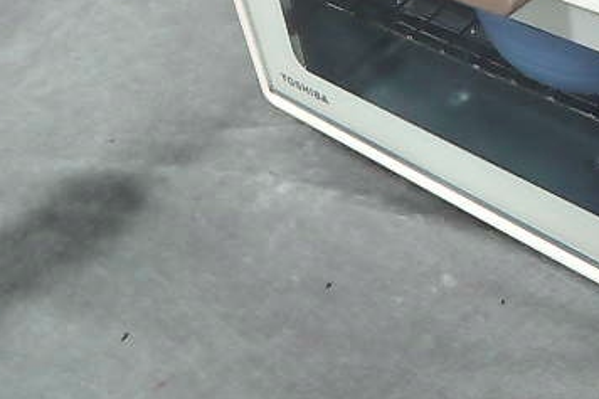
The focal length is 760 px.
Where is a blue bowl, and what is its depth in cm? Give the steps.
Position in the image: (564, 53)
Edges: (550, 86), (568, 40)
Size in the image = sqrt((568 - 550)^2 + (86 - 40)^2) = 49 px
Physical size: about 2.1 cm
Depth = focal length * physical size / size in the image = 760 * 2.1 / 49 = 32.6 cm
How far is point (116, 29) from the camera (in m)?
0.623
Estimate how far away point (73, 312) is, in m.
0.458
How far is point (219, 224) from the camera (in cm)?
48.1
